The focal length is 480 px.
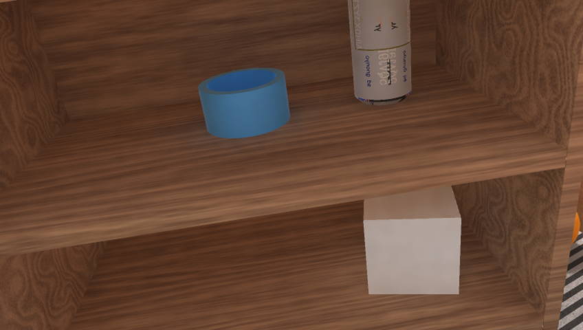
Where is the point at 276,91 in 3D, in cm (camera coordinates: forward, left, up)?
(49.3, 1.5, 7.6)

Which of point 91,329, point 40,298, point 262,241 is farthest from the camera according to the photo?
point 262,241

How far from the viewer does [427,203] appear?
497mm

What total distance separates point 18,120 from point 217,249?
0.284 meters

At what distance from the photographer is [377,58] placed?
1.639ft

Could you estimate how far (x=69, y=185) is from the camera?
444mm

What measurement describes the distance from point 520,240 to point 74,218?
1.383ft

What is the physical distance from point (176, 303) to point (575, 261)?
0.469 meters

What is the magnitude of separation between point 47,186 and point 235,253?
25.7 centimetres

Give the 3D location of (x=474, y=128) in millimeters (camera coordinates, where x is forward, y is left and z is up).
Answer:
(441, -169, 33)

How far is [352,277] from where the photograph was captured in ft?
1.823

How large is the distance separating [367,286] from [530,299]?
166mm

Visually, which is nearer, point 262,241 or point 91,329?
point 91,329

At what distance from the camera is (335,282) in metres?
0.552

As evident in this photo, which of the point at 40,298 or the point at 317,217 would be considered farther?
the point at 317,217

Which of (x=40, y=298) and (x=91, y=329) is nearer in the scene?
(x=40, y=298)

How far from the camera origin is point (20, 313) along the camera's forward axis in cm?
45.1

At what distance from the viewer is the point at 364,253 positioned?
0.593 metres

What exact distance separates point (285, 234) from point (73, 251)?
26.9 cm

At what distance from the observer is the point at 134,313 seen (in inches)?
21.57

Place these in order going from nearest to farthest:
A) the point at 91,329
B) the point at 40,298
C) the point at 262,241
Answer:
the point at 40,298
the point at 91,329
the point at 262,241

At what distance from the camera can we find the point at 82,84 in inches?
24.07

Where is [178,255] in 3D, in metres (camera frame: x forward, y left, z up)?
(0.640, 0.152, -0.122)
